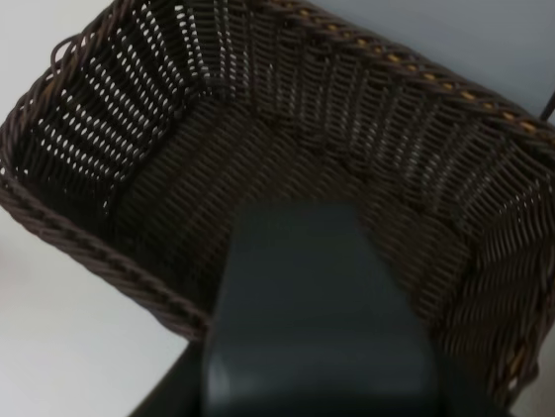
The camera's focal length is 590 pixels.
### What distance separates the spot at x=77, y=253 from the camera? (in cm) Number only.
31.5

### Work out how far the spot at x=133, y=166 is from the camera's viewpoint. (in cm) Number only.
44.2

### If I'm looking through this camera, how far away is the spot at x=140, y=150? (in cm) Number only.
44.4

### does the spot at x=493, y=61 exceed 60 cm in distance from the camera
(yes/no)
no

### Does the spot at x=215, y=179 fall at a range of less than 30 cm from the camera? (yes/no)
no

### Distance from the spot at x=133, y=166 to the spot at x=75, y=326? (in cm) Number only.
12.0

